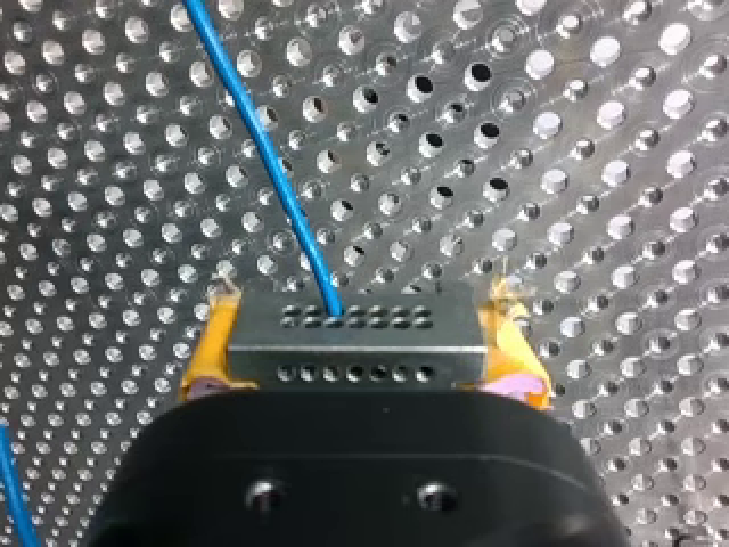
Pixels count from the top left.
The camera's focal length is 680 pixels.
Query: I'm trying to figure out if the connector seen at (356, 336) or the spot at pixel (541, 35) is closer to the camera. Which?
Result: connector seen at (356, 336)
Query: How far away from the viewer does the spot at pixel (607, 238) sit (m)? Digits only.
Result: 0.243
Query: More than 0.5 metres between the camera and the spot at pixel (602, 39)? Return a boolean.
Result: false
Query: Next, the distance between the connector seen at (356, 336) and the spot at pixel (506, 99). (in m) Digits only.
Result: 0.141
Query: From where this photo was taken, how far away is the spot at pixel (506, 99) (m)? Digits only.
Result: 0.229
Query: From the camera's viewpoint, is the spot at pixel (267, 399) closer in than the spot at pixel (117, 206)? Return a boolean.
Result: true
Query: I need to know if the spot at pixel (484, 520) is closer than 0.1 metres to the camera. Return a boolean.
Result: true
